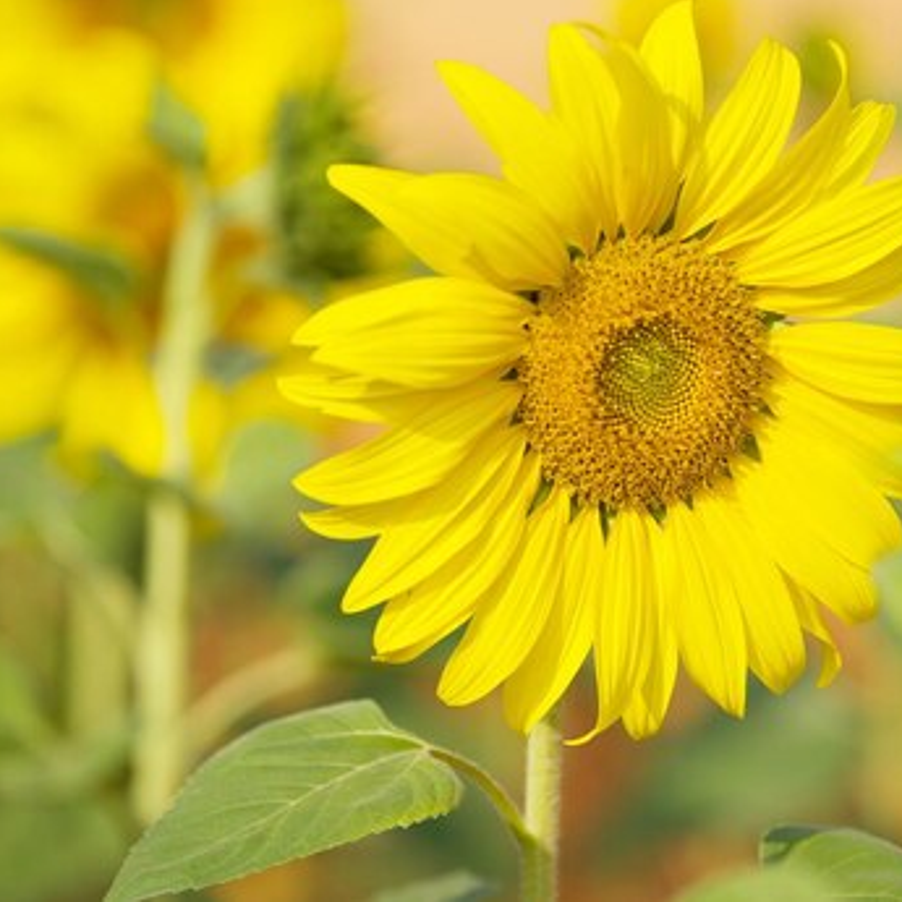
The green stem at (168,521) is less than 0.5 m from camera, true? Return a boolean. false
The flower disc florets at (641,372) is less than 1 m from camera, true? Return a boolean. true
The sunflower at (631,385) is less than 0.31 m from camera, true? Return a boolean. false
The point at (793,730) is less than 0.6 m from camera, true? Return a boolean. false
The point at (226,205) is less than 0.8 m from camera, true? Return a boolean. false
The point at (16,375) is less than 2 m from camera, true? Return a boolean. true
